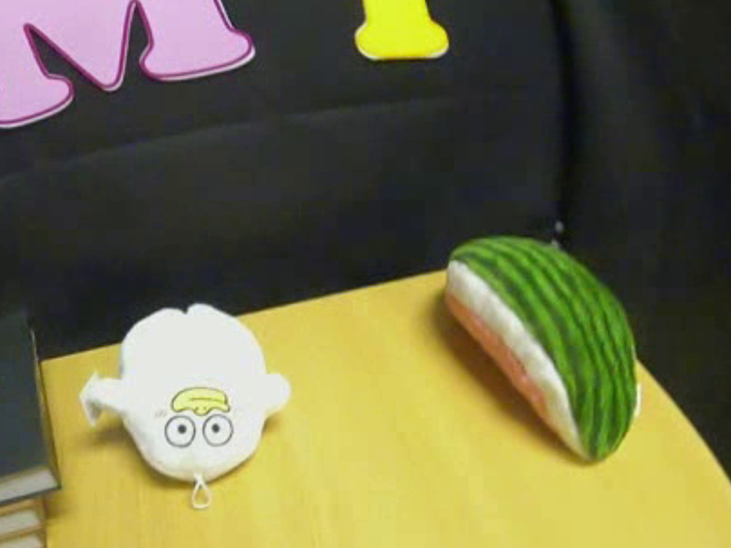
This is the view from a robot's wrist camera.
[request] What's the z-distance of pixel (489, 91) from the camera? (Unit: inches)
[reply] 36.2 inches.
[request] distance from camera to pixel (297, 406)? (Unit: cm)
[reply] 61.5 centimeters.
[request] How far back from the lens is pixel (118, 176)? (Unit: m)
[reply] 0.704 meters.
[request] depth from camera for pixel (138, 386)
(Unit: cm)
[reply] 49.7 centimeters.
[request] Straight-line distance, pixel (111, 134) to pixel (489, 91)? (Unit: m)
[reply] 0.594 meters.
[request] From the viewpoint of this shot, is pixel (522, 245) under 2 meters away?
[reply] Yes.
